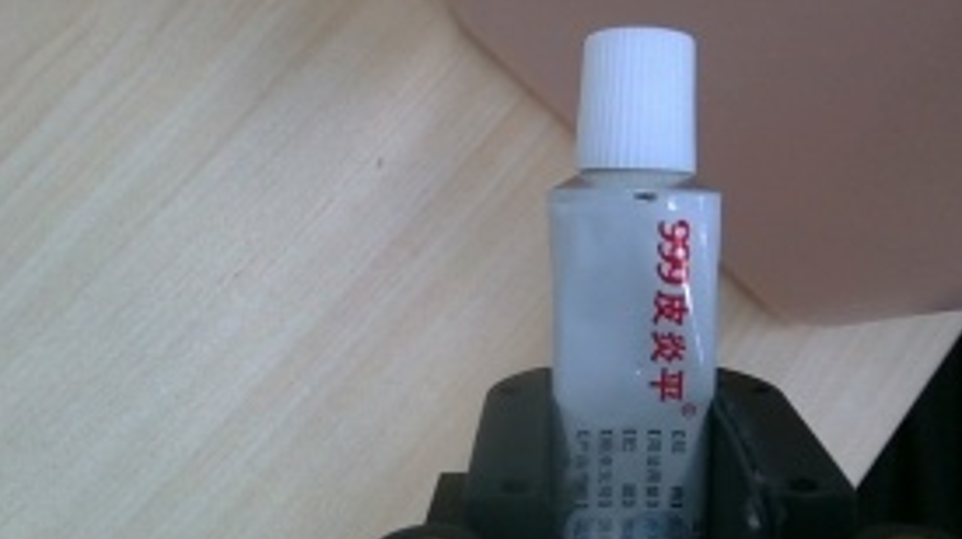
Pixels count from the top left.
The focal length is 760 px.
Operator: i need the depth for the small white ointment tube
Robot: 9.2 centimetres.
Operator: Any idea how wide the white cap is?
Robot: 1.4 centimetres.
